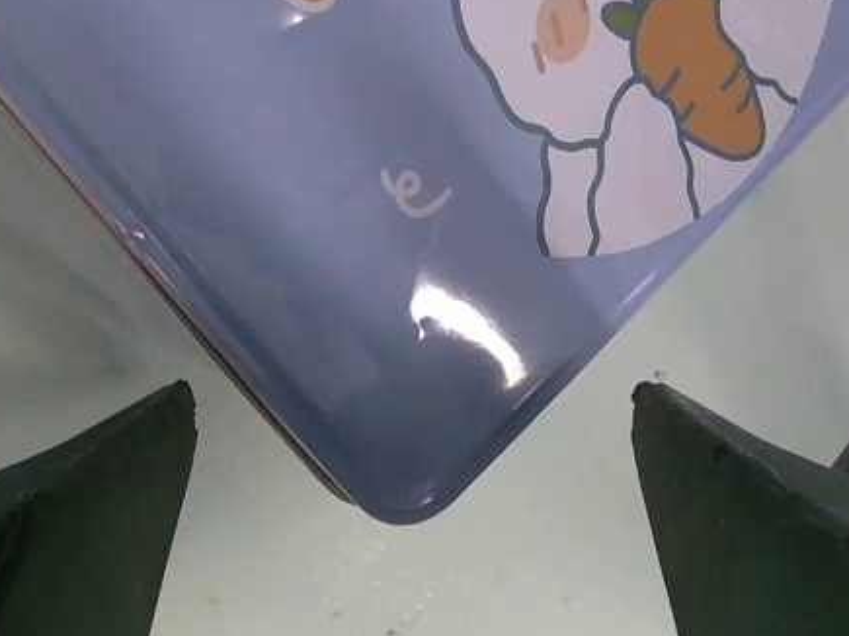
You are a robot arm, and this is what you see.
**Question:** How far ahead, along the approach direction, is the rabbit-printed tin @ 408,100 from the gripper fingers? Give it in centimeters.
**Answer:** Something like 1.4 centimeters.

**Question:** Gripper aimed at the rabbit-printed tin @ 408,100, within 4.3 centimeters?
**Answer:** no

